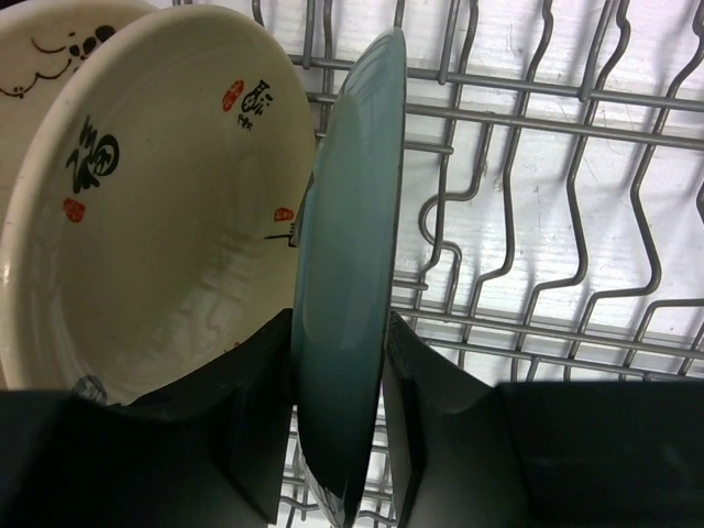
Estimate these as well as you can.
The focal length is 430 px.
Taking the teal plate @ (350, 252) as the reference, pixel (433, 102) is farther away by 9.9 cm.
The depth of pixel (124, 270) is 12.7 cm.
Along the camera's viewing axis, pixel (39, 220) is 8.5 cm out.
The estimated distance from pixel (124, 270) to the teal plate @ (350, 252) is 7.8 cm.
Measured in 3D, the distance from pixel (460, 32) to pixel (39, 220) is 16.5 cm.
The camera sees pixel (659, 182) at a depth of 19.0 cm.
Pixel (459, 187) sits 20.2 cm from the camera.
